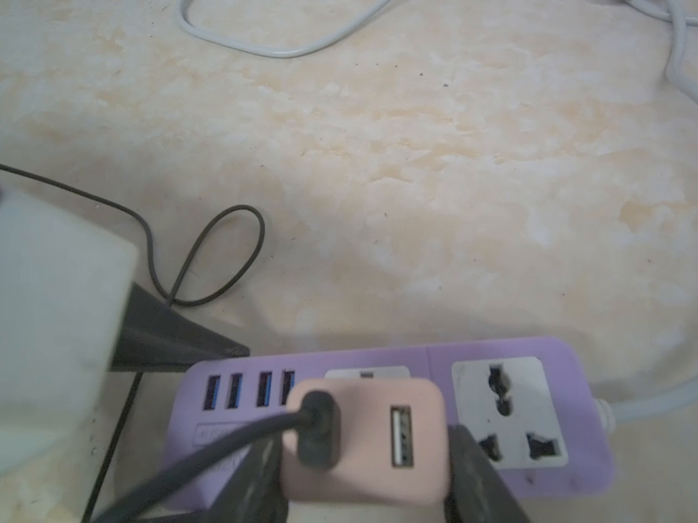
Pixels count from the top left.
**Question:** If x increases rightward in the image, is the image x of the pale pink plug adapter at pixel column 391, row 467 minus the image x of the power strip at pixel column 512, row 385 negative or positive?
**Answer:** negative

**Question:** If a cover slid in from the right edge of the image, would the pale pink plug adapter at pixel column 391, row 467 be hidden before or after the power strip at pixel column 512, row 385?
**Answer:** after

